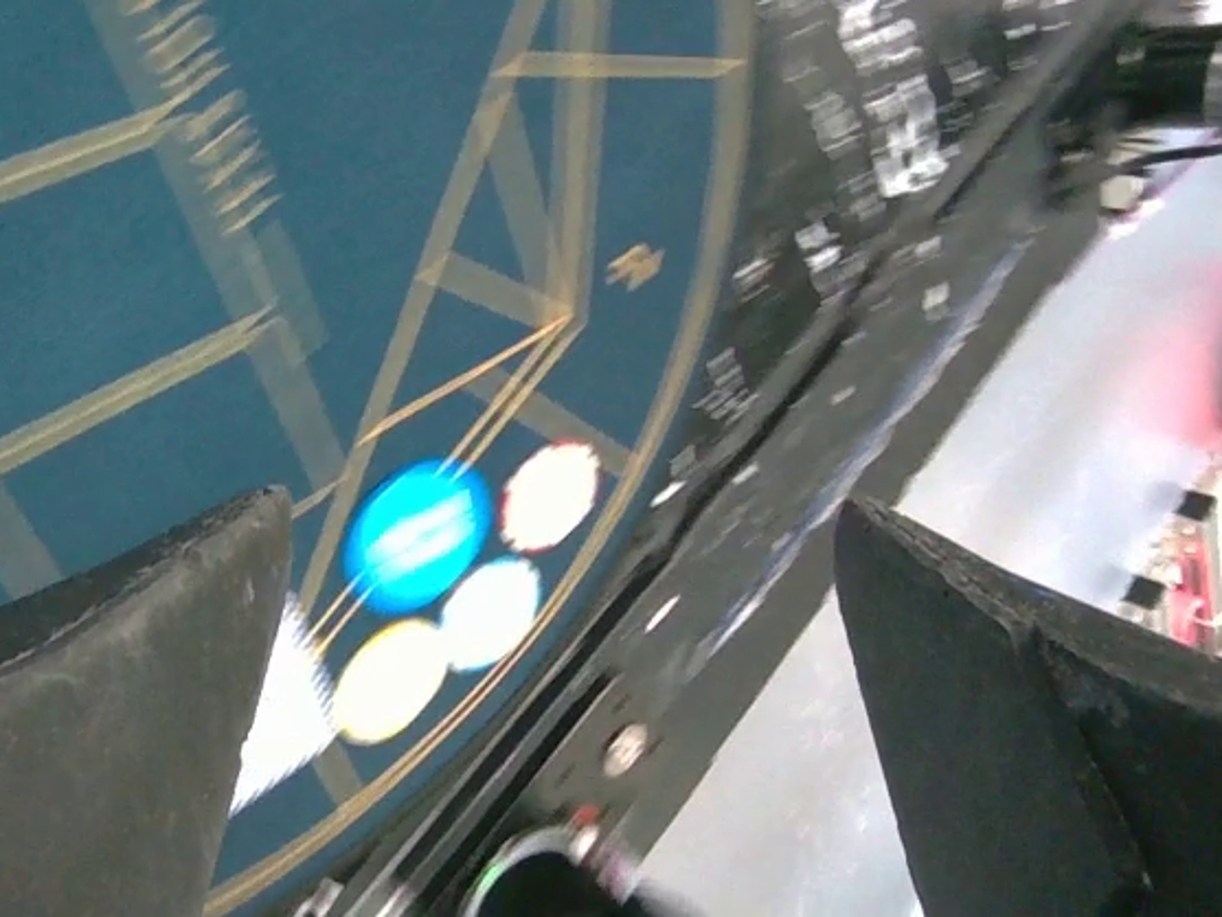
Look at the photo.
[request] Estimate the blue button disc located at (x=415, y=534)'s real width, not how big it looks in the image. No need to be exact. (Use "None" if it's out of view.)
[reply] It measures about 61mm.
